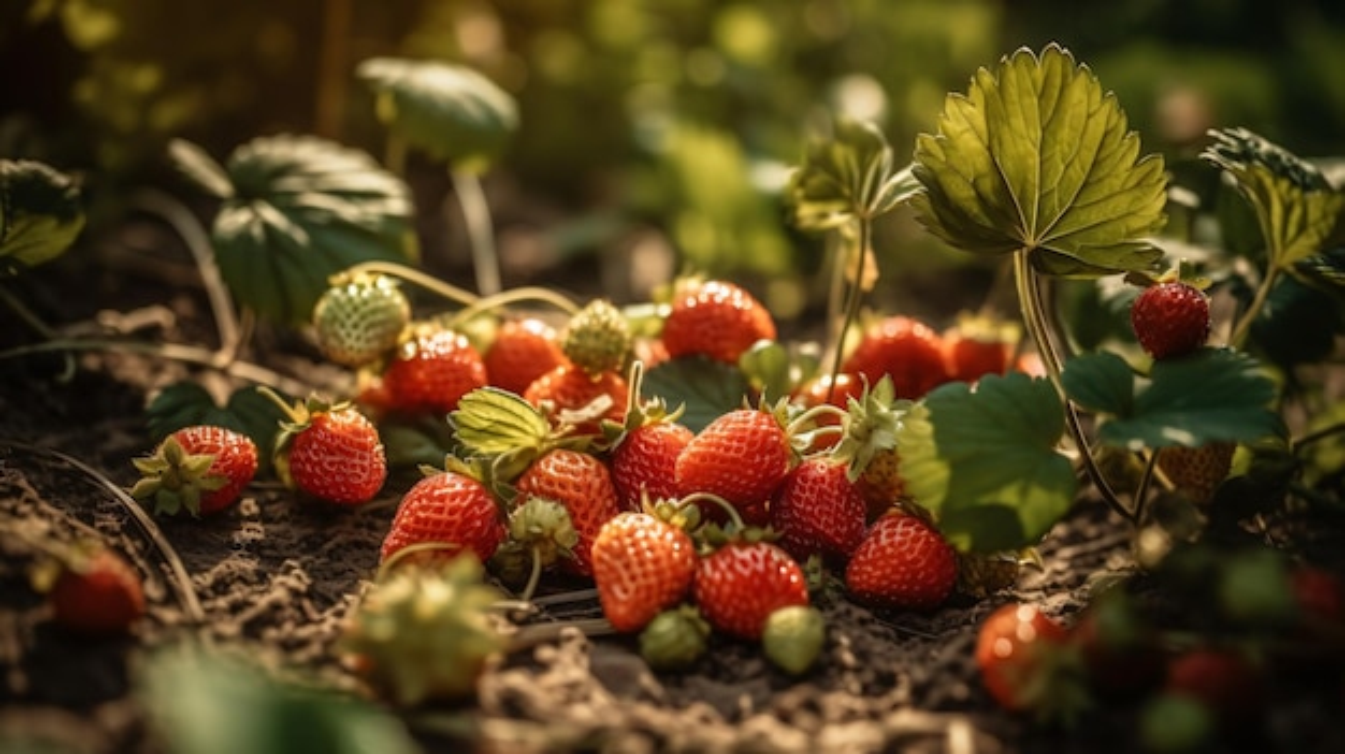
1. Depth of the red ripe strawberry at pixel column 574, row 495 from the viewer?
0.478 m
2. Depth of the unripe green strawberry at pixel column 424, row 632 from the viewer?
0.411 m
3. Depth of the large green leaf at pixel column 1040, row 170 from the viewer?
0.485 m
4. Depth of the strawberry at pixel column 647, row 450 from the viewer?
0.489 m
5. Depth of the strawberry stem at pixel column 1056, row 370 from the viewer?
0.493 m
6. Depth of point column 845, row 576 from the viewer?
0.490 m
